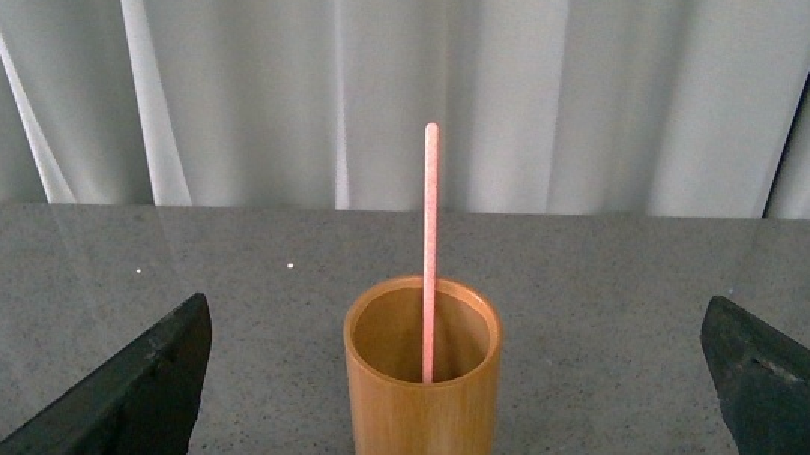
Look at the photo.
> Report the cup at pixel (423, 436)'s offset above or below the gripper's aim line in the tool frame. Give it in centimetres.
For the arm to point straight at the cup at pixel (423, 436), its up/down shift in the gripper's own frame is 19.0cm down.
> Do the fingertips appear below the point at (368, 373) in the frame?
No.
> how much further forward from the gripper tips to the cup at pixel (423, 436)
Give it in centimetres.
Along the tool axis, the cup at pixel (423, 436) sits beyond the tool tip by 11.6cm.
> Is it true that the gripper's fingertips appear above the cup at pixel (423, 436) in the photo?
Yes.
